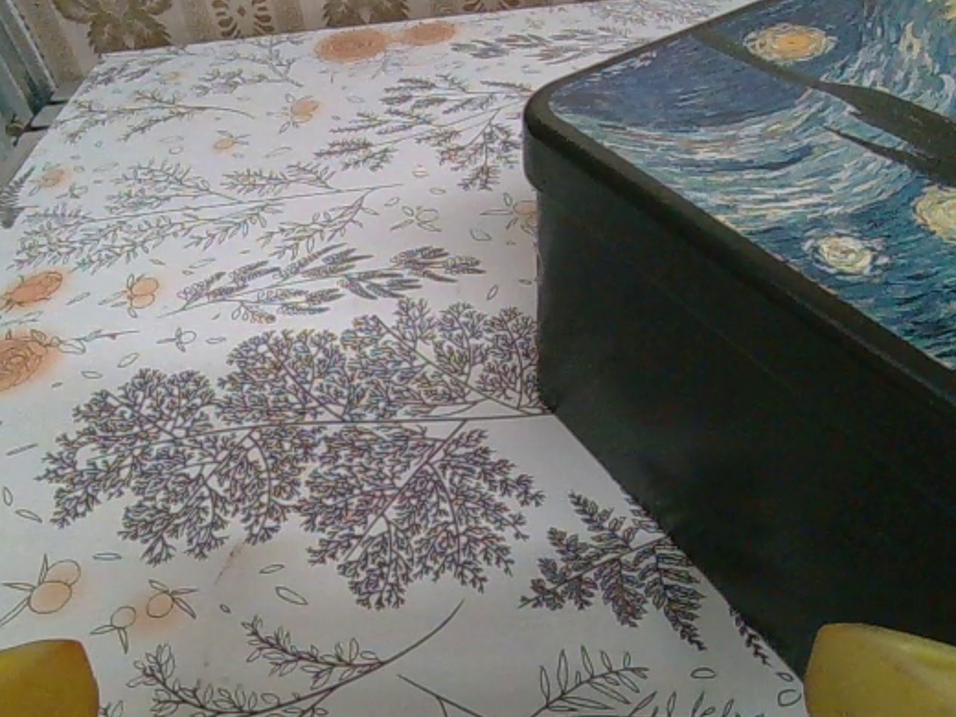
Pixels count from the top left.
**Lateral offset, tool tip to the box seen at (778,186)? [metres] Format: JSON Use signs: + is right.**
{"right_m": 0.056}

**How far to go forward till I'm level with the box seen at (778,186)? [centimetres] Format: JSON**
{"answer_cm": 5.4}

